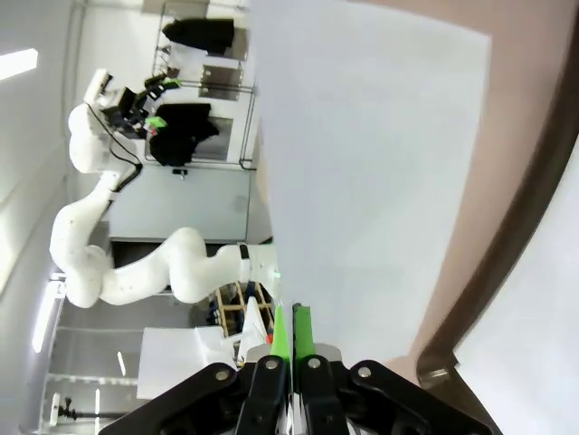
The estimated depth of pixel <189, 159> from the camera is 403.4 centimeters.
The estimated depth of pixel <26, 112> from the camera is 232.2 centimeters.
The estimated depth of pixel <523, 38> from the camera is 20.1 centimeters.
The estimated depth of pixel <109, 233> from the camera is 447.5 centimeters.
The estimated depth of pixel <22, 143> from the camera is 234.1 centimeters.
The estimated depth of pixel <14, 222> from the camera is 233.7 centimeters.
